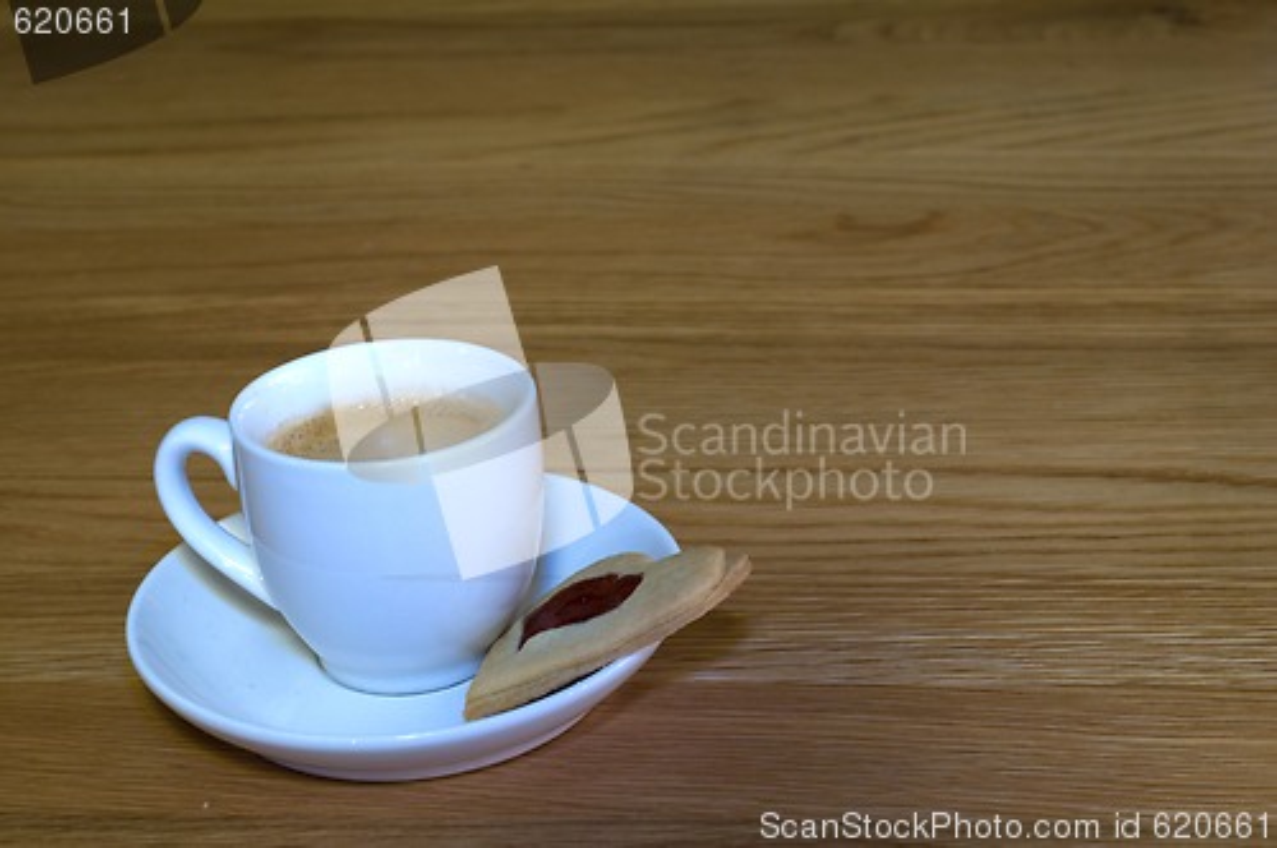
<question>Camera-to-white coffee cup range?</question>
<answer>56.3 cm</answer>
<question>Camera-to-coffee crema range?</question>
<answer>60.4 cm</answer>
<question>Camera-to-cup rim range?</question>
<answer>56.1 cm</answer>
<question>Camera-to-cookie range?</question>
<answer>56.0 cm</answer>
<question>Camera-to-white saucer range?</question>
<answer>58.3 cm</answer>
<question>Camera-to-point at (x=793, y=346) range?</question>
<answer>77.7 cm</answer>
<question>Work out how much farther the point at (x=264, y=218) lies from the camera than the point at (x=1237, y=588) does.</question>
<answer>27.9 cm</answer>
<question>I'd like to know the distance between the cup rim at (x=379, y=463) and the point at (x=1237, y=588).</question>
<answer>20.6 cm</answer>
